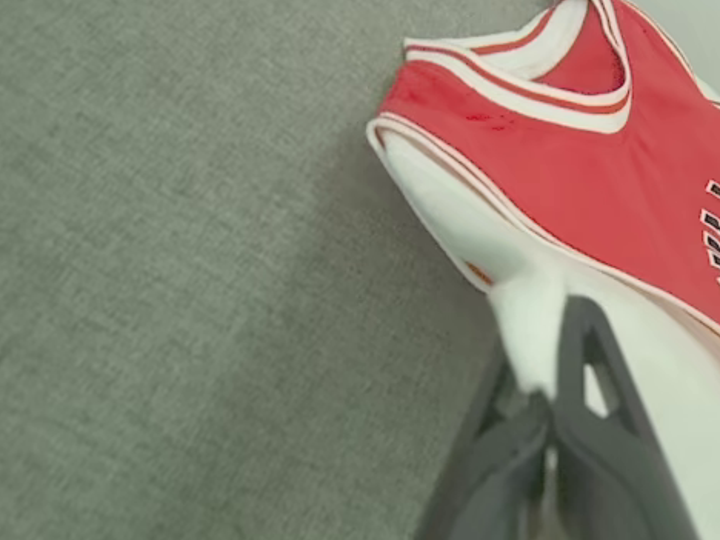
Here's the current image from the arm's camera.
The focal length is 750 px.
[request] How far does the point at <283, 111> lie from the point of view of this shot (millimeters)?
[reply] 220 millimeters, roughly.
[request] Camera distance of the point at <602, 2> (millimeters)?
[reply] Approximately 342 millimeters.
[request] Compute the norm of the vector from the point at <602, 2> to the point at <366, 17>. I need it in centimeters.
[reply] Straight line: 14 centimeters.
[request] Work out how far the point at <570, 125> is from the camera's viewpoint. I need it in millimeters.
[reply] That's 279 millimeters.
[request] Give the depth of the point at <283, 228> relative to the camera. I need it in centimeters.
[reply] The point at <283, 228> sits about 20 centimeters away.
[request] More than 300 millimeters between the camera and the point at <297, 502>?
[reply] No.
